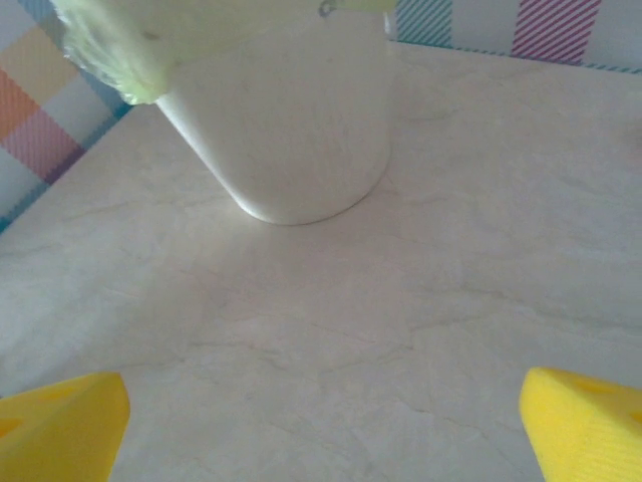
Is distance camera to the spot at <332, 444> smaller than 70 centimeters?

Yes

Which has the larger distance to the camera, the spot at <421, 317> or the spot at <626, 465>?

The spot at <421, 317> is more distant.

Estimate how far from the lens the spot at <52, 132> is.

Roughly 67.0 centimeters.

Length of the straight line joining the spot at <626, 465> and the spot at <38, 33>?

That's roughly 81.0 centimeters.

